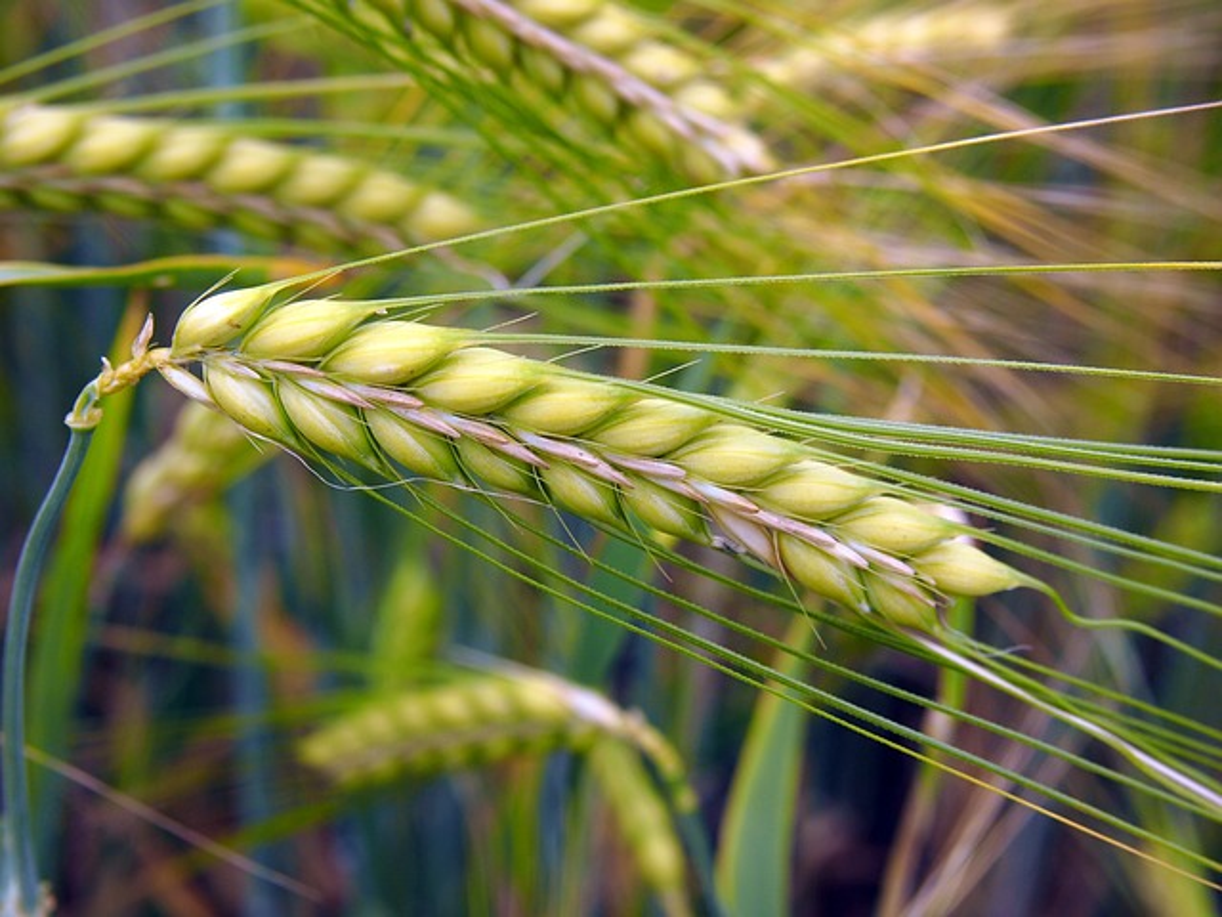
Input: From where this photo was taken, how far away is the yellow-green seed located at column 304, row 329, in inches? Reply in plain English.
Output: The yellow-green seed located at column 304, row 329 lies at roughly 5.2 in from the camera.
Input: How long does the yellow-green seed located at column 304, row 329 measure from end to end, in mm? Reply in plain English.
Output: The longest visible dimension of the yellow-green seed located at column 304, row 329 is 10 mm.
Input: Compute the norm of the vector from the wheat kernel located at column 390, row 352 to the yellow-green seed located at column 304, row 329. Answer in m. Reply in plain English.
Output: The distance from the wheat kernel located at column 390, row 352 to the yellow-green seed located at column 304, row 329 is 0.006 m.
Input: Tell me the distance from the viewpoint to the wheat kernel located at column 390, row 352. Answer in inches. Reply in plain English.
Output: In camera coordinates, the wheat kernel located at column 390, row 352 has a depth of 5.2 in.
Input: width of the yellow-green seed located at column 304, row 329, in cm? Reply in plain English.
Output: The width of the yellow-green seed located at column 304, row 329 is 0.4 cm.
